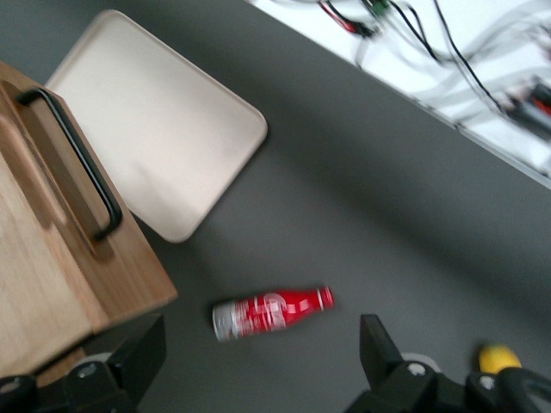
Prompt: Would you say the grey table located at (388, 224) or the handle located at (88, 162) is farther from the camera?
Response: the grey table

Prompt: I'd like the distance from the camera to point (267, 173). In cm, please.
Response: ~56 centimeters

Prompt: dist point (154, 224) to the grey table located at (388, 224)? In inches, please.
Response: ~15 inches

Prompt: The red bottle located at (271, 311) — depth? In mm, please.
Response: ~503 millimeters

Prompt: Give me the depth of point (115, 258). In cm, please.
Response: ~27 centimeters

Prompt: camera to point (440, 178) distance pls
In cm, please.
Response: ~53 centimeters

